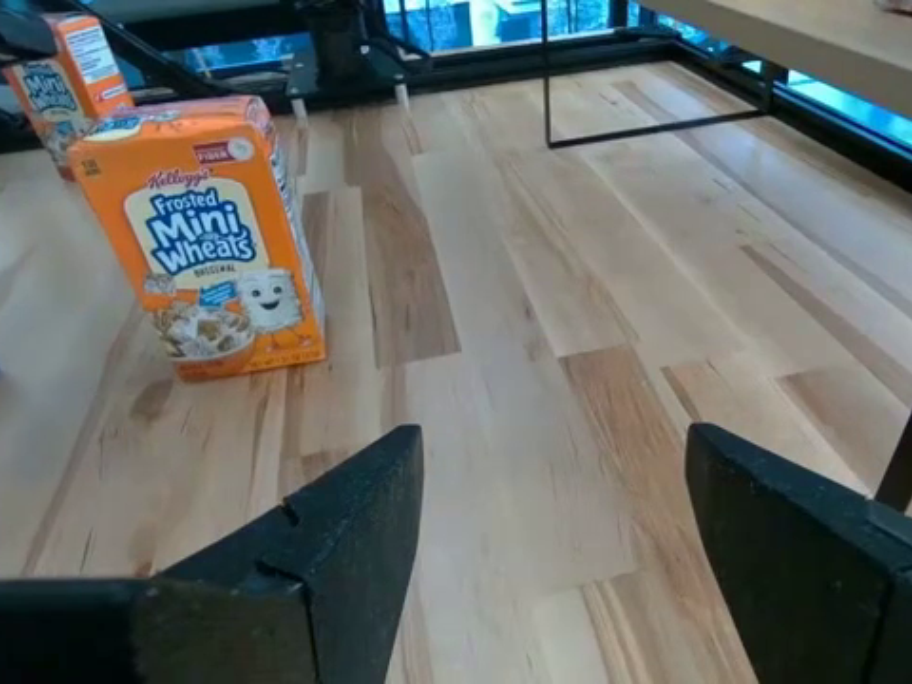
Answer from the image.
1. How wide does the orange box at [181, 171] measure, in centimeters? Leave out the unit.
7.8
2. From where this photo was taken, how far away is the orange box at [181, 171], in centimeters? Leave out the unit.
24.9
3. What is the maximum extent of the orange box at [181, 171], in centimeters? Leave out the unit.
12.6
